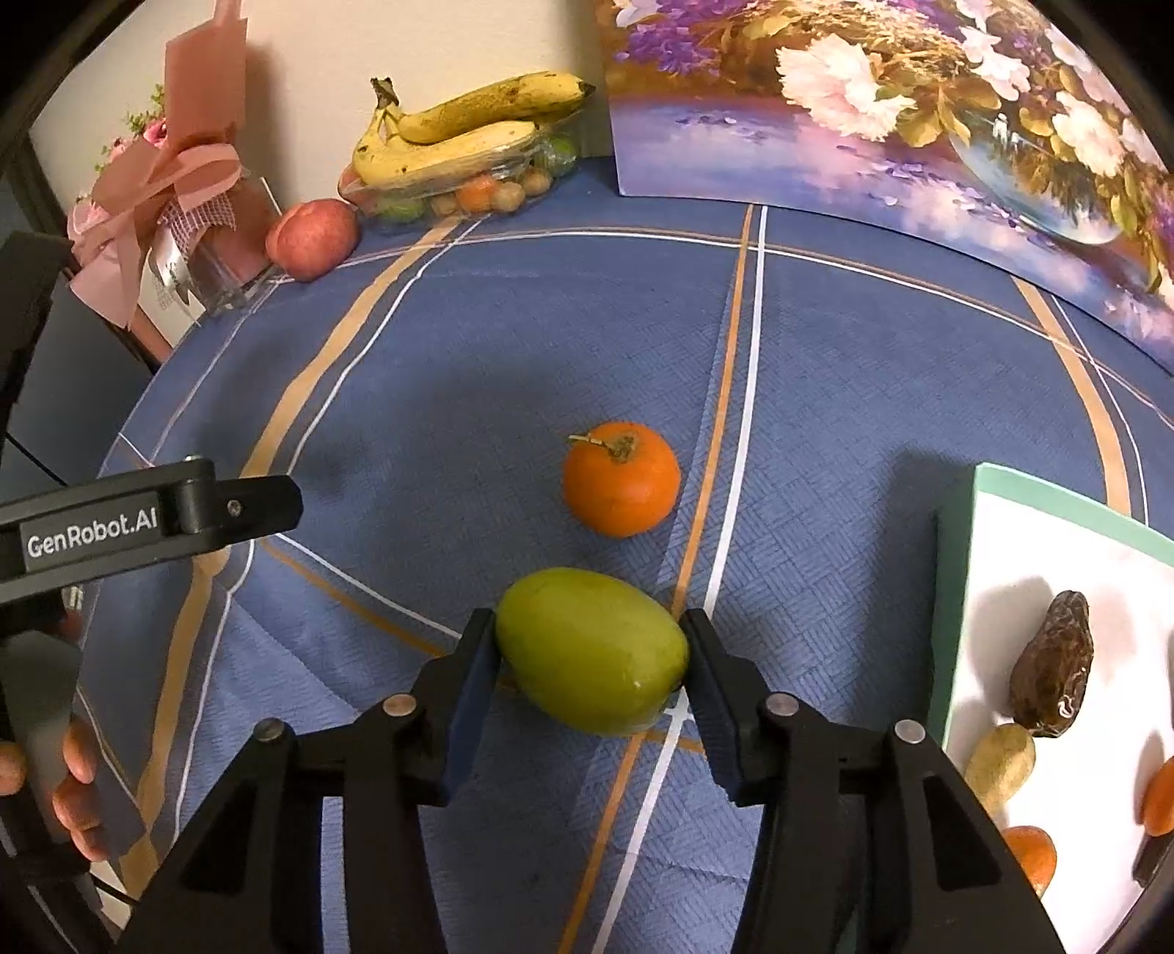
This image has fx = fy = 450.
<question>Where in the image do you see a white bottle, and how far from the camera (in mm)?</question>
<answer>white bottle not visible</answer>
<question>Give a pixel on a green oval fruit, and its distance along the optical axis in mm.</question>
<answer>column 591, row 649, 94 mm</answer>
